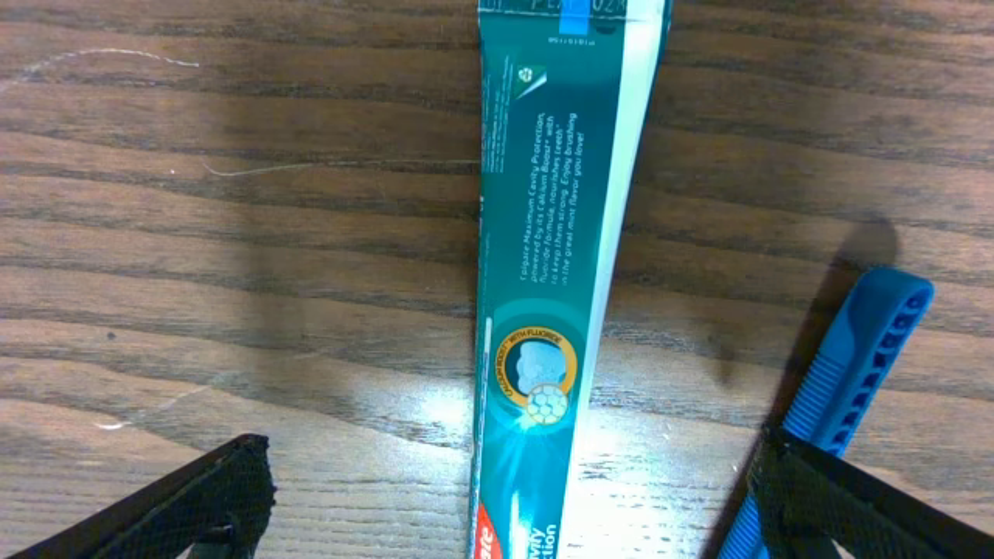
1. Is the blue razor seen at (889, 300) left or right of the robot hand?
Right
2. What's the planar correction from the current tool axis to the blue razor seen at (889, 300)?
Right by 0.072 meters / up by 0.029 meters
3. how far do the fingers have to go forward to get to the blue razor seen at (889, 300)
About 0.010 meters
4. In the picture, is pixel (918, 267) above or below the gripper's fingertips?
Above
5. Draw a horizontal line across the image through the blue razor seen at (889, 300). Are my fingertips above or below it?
Below
